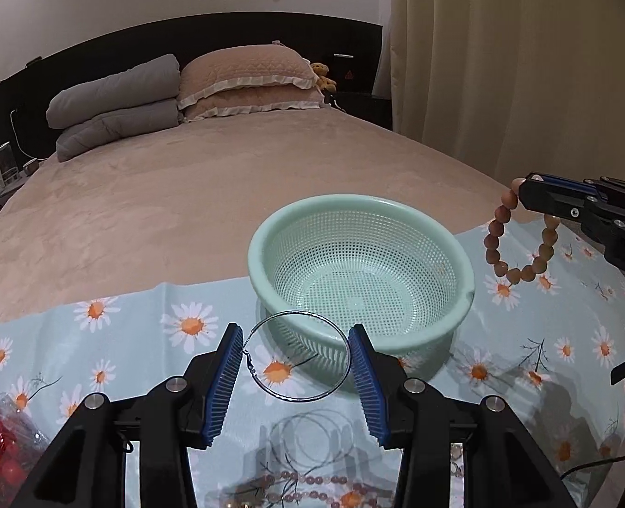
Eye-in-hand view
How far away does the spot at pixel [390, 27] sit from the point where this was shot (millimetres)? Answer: Estimated at 1273 millimetres.
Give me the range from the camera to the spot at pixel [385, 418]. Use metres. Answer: Estimated at 0.06 metres.
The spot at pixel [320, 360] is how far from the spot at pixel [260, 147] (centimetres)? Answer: Straight line: 62 centimetres.
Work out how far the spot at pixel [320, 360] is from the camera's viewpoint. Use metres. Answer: The depth is 0.24 metres.
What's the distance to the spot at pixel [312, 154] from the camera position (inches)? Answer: The spot at pixel [312, 154] sits about 26 inches away.
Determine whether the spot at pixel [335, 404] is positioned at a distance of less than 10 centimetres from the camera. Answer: No.
